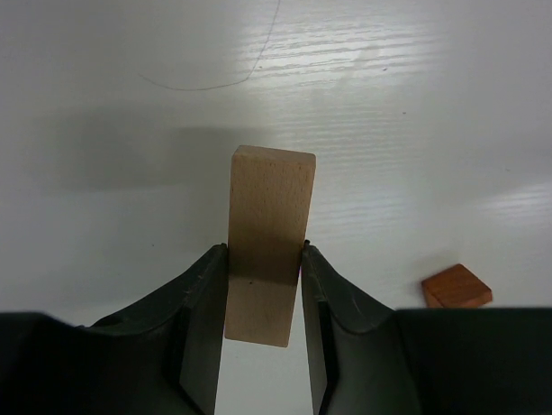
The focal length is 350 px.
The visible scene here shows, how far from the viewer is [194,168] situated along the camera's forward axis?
0.178 m

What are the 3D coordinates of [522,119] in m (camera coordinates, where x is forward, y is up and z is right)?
(0.196, 0.050, 0.140)

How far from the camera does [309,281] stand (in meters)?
0.107

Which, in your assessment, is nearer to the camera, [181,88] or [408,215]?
[181,88]

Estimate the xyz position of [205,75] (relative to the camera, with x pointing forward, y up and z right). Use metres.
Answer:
(0.161, 0.060, -0.032)

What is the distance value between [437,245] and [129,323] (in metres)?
0.203

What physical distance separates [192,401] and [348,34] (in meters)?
0.160

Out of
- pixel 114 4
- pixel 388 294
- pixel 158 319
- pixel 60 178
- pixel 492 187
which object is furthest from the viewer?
pixel 388 294

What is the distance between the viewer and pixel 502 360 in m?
0.030

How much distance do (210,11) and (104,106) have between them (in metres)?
0.063

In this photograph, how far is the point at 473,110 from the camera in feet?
0.622

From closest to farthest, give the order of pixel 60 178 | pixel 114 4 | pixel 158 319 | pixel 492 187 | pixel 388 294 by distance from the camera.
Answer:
pixel 158 319
pixel 114 4
pixel 60 178
pixel 492 187
pixel 388 294

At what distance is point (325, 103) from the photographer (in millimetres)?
175

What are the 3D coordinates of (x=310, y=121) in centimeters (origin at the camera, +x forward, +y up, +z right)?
(17.8, 4.3, 1.7)

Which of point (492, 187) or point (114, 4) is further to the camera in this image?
point (492, 187)

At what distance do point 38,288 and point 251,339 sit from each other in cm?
12.2

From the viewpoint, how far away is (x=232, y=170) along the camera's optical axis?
0.415 feet

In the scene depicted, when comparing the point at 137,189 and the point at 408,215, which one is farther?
the point at 408,215

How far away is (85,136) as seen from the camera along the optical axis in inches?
6.44

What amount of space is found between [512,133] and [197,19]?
0.180 meters

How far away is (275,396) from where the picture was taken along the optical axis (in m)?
0.253

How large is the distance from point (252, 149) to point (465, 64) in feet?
0.417

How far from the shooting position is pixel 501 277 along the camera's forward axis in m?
0.243
